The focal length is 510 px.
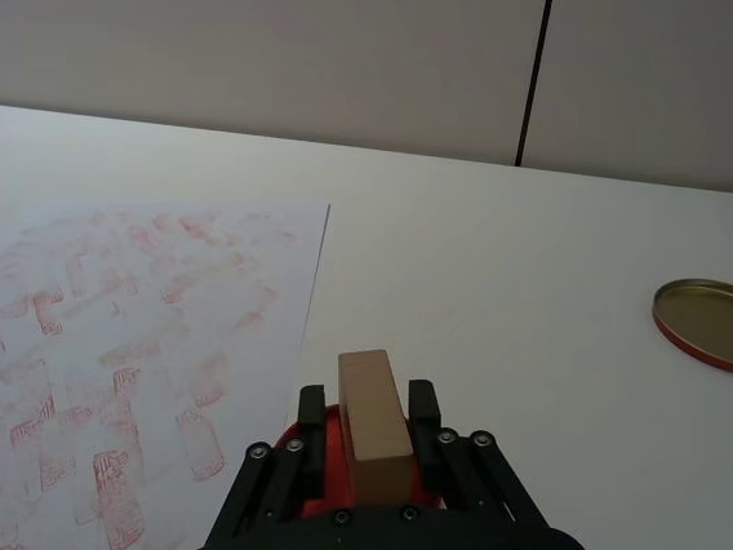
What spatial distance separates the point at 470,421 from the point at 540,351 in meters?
0.056

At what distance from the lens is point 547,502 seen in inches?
7.21

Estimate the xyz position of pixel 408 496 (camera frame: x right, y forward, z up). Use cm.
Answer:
(1.2, 14.7, -6.4)

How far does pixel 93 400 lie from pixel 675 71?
1.311 ft

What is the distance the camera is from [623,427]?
0.209 metres

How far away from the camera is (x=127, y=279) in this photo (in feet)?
0.908

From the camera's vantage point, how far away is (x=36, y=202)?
338mm

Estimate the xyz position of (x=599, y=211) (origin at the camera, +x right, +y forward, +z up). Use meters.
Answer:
(0.155, 0.339, 0.043)

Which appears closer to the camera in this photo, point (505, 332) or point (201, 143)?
point (505, 332)

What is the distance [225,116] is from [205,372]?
282mm

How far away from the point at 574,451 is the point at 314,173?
0.849 ft

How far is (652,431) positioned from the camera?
20.7 cm

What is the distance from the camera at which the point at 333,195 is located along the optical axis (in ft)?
1.152

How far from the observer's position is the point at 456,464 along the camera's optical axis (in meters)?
0.136

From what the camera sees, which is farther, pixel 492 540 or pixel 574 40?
pixel 574 40

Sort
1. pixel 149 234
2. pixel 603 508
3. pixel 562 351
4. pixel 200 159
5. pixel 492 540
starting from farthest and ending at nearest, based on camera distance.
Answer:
pixel 200 159
pixel 149 234
pixel 562 351
pixel 603 508
pixel 492 540

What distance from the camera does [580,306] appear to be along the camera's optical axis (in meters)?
0.266

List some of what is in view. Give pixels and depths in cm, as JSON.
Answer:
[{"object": "stamp", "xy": [373, 413], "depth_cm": 15.4}, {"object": "round brass-coloured lid", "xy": [714, 324], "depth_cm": 25.2}]
